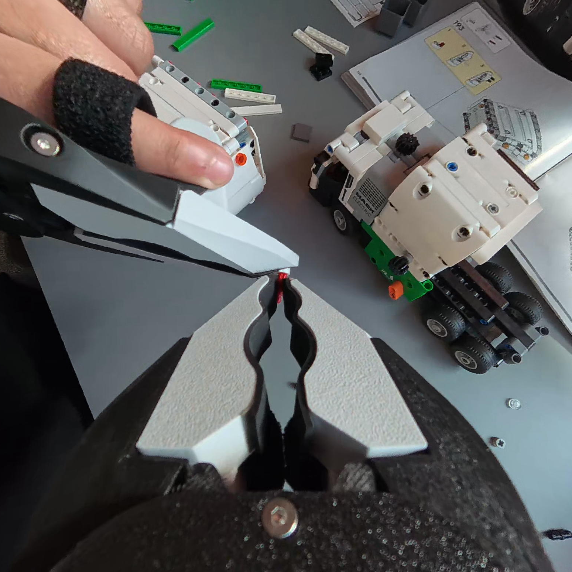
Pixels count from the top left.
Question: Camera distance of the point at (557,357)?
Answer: The depth is 246 mm.

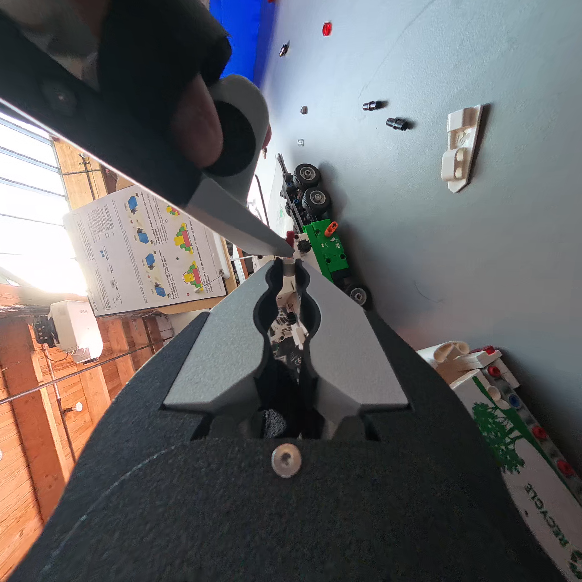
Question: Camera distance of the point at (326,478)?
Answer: The depth is 47 mm.

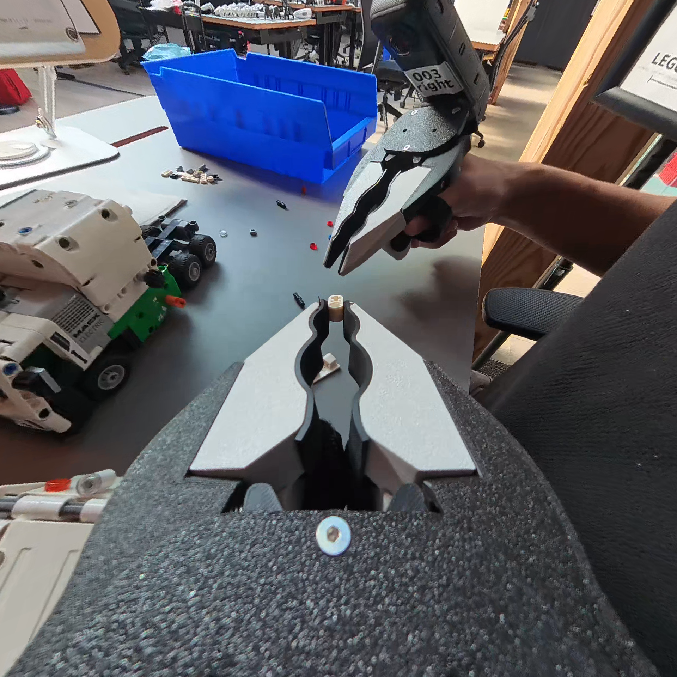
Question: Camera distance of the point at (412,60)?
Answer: The depth is 202 mm.

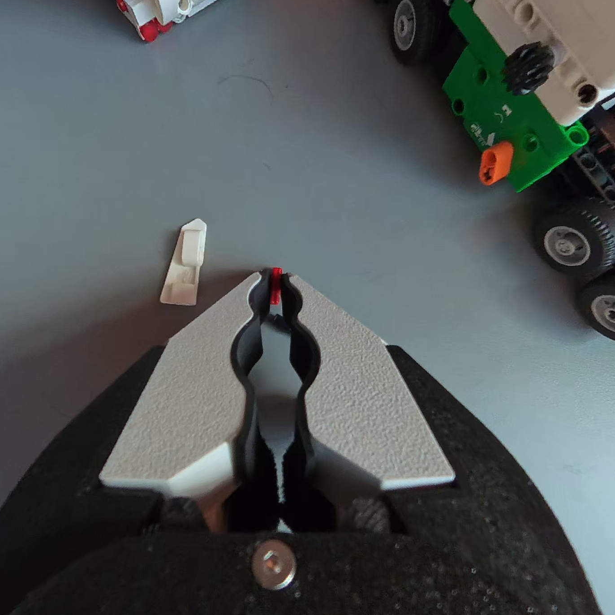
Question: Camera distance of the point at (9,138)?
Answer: The depth is 152 mm.

